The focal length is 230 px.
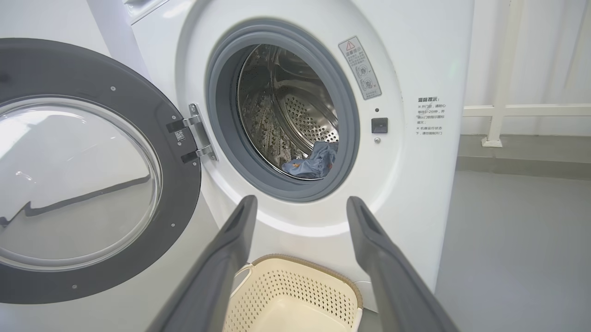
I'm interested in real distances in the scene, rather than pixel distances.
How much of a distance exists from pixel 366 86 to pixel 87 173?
467 millimetres

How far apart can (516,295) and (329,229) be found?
0.464m

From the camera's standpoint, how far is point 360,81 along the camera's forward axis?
0.987ft

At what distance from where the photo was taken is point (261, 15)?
322 mm

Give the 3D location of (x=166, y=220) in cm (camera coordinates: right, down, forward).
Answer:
(-27.6, 12.0, 48.2)

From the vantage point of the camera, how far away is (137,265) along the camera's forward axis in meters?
0.458

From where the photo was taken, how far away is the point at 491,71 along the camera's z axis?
2.655ft

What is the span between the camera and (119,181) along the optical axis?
1.316 ft

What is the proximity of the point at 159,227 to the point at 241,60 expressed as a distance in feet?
1.265

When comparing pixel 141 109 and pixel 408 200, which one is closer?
pixel 408 200

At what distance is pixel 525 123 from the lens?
0.871 m

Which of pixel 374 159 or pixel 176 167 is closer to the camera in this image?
pixel 374 159

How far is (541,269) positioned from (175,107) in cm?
94.0

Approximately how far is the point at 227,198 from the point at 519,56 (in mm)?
1103

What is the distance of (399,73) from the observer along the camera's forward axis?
0.258 meters

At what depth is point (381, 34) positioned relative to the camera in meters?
0.250

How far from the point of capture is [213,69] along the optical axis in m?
0.415

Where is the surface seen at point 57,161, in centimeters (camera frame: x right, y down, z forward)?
(-37.7, -0.6, 34.1)

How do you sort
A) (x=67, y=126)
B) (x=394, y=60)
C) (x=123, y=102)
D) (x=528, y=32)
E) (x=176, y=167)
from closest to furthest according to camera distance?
(x=394, y=60), (x=67, y=126), (x=123, y=102), (x=176, y=167), (x=528, y=32)

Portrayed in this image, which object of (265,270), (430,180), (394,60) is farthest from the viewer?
(265,270)

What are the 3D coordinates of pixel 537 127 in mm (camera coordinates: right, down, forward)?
(984, -152, 860)

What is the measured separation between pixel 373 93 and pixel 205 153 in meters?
0.392

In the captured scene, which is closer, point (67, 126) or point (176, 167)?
point (67, 126)
